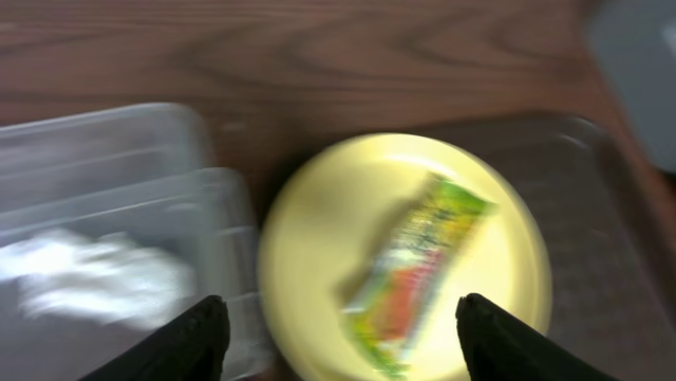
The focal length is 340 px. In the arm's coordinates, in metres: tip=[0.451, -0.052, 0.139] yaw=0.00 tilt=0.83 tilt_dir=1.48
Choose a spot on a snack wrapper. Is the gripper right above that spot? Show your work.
Snack wrapper: at (388, 307)
Spot straight below the gripper: (316, 318)
Error right in the picture ≈ 0.048 m
Error up in the picture ≈ 0.008 m
Picture right, in the arm's axes = (cos(yaw), sin(yaw)) = (cos(0.00), sin(0.00)) = (1.000, 0.000)
Picture up, in the arm's axes = (-sin(yaw), cos(yaw)) = (0.000, 1.000)
Move = error right * picture right + error up * picture up = 0.048 * (1.000, 0.000) + 0.008 * (0.000, 1.000) = (0.048, 0.008) m
Target = tip + move = (0.451, -0.052) + (0.048, 0.008) = (0.499, -0.044) m
Length of the move = sqrt(0.048^2 + 0.008^2) = 0.049 m
Lined up (within 0.02 m)? 0.049 >= 0.02, so no
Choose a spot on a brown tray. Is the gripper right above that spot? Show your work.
Brown tray: at (555, 155)
Spot straight below the gripper: (316, 318)
Error right in the picture ≈ 0.198 m
Error up in the picture ≈ 0.132 m
Picture right, in the arm's axes = (cos(yaw), sin(yaw)) = (cos(0.00), sin(0.00)) = (1.000, 0.000)
Picture up, in the arm's axes = (-sin(yaw), cos(yaw)) = (0.000, 1.000)
Move = error right * picture right + error up * picture up = 0.198 * (1.000, 0.000) + 0.132 * (0.000, 1.000) = (0.198, 0.132) m
Target = tip + move = (0.451, -0.052) + (0.198, 0.132) = (0.649, 0.080) m
Length of the move = sqrt(0.198^2 + 0.132^2) = 0.238 m
Lined up (within 0.02 m)? 0.238 >= 0.02, so no
